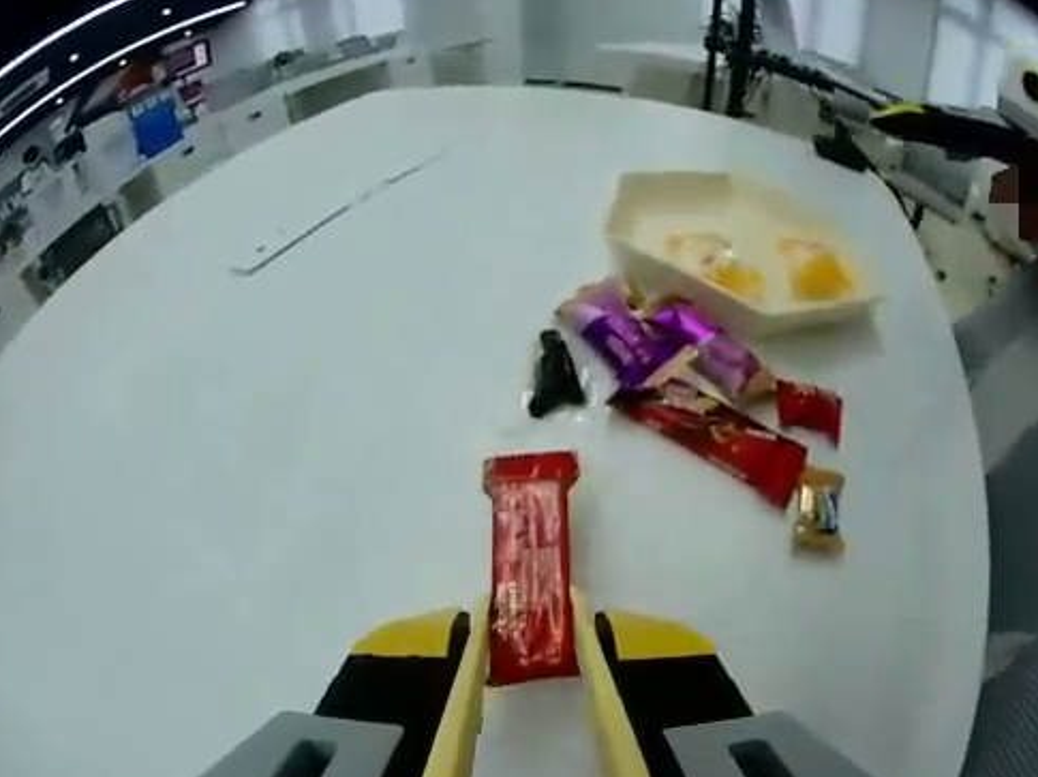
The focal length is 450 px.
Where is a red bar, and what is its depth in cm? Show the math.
Pixel: (531, 566)
Edge pixels: (494, 569), (571, 568)
Size in pixels = sqrt((571 - 494)**2 + (569 - 568)**2) = 77 px
Actual size ~ 2.5 cm
Distance = focal length * actual size / size in pixels = 450 * 2.5 / 77 = 14.6 cm
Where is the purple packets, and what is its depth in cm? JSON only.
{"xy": [651, 337], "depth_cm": 22.5}
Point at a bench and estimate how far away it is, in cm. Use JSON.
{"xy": [236, 448], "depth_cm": 21.6}
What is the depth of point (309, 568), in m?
0.173
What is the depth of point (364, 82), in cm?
223.0
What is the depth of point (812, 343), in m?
0.246
